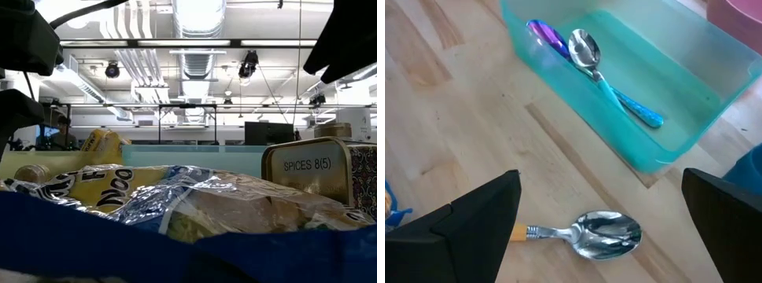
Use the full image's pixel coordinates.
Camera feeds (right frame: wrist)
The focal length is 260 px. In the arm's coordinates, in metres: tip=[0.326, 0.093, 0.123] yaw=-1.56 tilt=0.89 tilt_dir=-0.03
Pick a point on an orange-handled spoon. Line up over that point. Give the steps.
Orange-handled spoon: at (597, 230)
Going straight down, the gripper lands at: (588, 235)
Offset right in the picture ≈ 0.007 m
Offset up in the picture ≈ 0.004 m
Picture right, in the arm's axes = (cos(yaw), sin(yaw)) = (cos(-1.56), sin(-1.56)) = (0.011, -1.000)
Picture up, in the arm's axes = (-sin(yaw), cos(yaw)) = (1.000, 0.011)
Move = offset right * picture right + offset up * picture up = 0.007 * (0.011, -1.000) + 0.004 * (1.000, 0.011) = (0.004, -0.007) m
New position = tip + move = (0.326, 0.093) + (0.004, -0.007) = (0.330, 0.086) m
Length of the move = sqrt(0.004^2 + (-0.007)^2) = 0.008 m
Lined up to begin with (within 0.02 m)? 0.008 < 0.02, so yes
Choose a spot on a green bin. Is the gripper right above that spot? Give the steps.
Green bin: at (649, 157)
Going straight down, the gripper lands at: (588, 235)
Offset right in the picture ≈ 0.053 m
Offset up in the picture ≈ 0.063 m
Picture right, in the arm's axes = (cos(yaw), sin(yaw)) = (cos(-1.56), sin(-1.56)) = (0.011, -1.000)
Picture up, in the arm's axes = (-sin(yaw), cos(yaw)) = (1.000, 0.011)
Move = offset right * picture right + offset up * picture up = 0.053 * (0.011, -1.000) + 0.063 * (1.000, 0.011) = (0.064, -0.052) m
New position = tip + move = (0.326, 0.093) + (0.064, -0.052) = (0.390, 0.041) m
Length of the move = sqrt(0.064^2 + (-0.052)^2) = 0.082 m
Lined up (within 0.02 m)? 0.082 >= 0.02, so no
